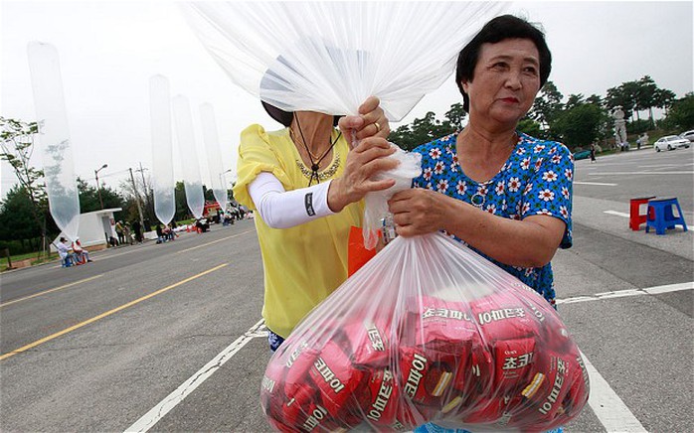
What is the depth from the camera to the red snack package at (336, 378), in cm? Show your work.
Edges: (333, 342), (333, 415)
True size across the line of sight ≈ 15.8 cm
Size in pixels = 415 - 342 = 73 px
Focal length ≈ 440 px
Depth = focal length · true size / size in pixels = 440 · 15.8 / 73 = 95.2 cm
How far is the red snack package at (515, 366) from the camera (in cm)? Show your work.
Edges: (521, 338), (521, 389)
True size across the line of sight ≈ 11.2 cm
Size in pixels = 389 - 338 = 51 px
Depth = focal length · true size / size in pixels = 440 · 11.2 / 51 = 96.6 cm
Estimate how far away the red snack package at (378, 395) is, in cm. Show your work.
Edges: (377, 365), (383, 432)
True size across the line of sight ≈ 14.8 cm
Size in pixels = √((383 - 377)² + (432 - 365)²) = 67 px
Depth = focal length · true size / size in pixels = 440 · 14.8 / 67 = 97.2 cm
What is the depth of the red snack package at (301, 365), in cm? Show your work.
Edges: (305, 343), (292, 392)
True size across the line of sight ≈ 11.6 cm
Size in pixels = √((305 - 292)² + (392 - 343)²) = 51 px
Depth = focal length · true size / size in pixels = 440 · 11.6 / 51 = 100.1 cm
